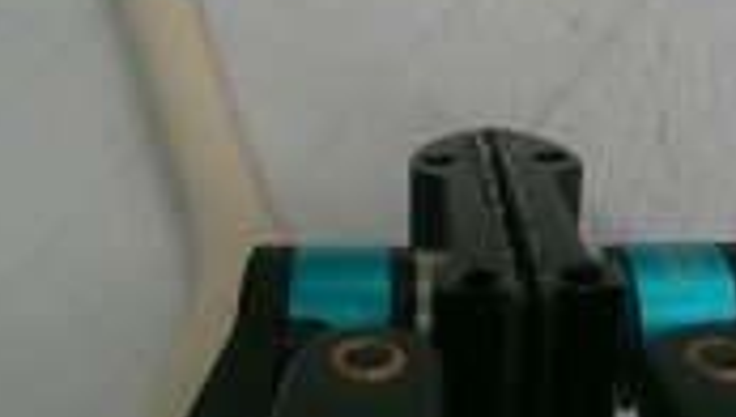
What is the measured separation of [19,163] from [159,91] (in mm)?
21

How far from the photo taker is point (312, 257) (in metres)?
0.079

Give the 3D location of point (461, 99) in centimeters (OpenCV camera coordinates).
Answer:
(1.3, -1.5, 12.4)

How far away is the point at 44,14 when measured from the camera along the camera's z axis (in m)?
0.133

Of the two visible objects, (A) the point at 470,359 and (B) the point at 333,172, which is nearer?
(A) the point at 470,359

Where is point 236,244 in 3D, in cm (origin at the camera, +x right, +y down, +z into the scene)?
(-1.6, 0.4, 11.7)

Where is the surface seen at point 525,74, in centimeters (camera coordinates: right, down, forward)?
(2.1, -1.8, 12.5)

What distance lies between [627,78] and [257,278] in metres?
0.067

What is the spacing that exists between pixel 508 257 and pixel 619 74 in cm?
5.4

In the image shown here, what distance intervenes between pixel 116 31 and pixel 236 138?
2.5cm

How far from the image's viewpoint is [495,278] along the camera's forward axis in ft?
0.250

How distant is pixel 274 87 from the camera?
4.97 inches

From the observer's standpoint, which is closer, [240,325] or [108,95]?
[240,325]

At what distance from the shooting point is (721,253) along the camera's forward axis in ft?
0.261

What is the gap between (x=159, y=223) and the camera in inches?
4.73

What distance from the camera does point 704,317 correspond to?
0.076m

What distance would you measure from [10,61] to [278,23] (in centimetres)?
3.8

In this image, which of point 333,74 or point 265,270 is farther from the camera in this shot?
point 333,74

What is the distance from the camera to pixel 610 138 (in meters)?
0.121

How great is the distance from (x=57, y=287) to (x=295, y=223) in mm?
31

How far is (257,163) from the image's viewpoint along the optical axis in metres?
0.123
